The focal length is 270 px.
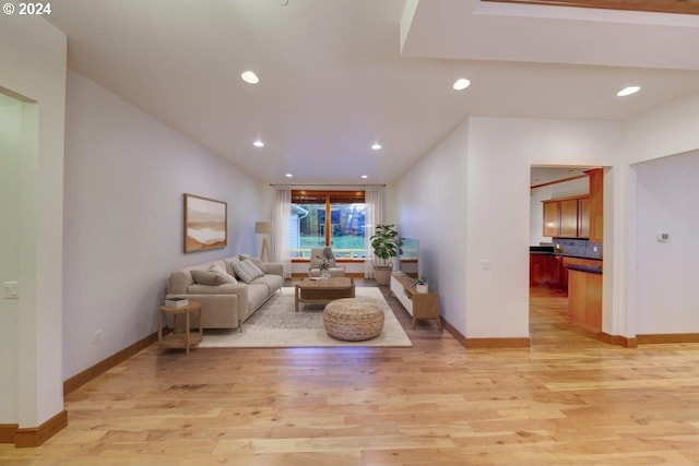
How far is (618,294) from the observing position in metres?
3.28

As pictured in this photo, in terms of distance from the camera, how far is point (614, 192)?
3305 millimetres

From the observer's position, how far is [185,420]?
6.45 ft

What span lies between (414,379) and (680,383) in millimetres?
2463

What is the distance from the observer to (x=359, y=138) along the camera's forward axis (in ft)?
12.5

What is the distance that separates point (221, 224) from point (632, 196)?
6118mm

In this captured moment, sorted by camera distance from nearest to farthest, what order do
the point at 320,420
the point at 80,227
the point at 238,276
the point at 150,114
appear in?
1. the point at 320,420
2. the point at 80,227
3. the point at 150,114
4. the point at 238,276

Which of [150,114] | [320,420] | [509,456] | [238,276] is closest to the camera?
[509,456]

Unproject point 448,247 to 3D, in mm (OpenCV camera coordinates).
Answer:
(1398, 201, 3754)

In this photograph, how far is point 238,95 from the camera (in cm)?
263

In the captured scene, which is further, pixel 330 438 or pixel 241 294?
pixel 241 294

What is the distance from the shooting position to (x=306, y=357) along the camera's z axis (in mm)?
2949

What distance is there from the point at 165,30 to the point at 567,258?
678 cm

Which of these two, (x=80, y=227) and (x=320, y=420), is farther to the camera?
(x=80, y=227)

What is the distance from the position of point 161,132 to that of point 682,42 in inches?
193

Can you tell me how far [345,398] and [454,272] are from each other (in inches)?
83.6

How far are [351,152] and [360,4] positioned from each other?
2912mm

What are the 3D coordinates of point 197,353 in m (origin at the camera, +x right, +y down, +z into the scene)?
(-1.75, 1.38, 3.05)

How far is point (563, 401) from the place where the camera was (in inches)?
87.0

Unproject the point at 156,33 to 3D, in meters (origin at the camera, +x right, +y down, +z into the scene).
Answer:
(-1.32, -1.37, 1.82)

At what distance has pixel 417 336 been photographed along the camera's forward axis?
3.54 m

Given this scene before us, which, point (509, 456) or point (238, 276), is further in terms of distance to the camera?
point (238, 276)

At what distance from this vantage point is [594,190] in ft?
11.8
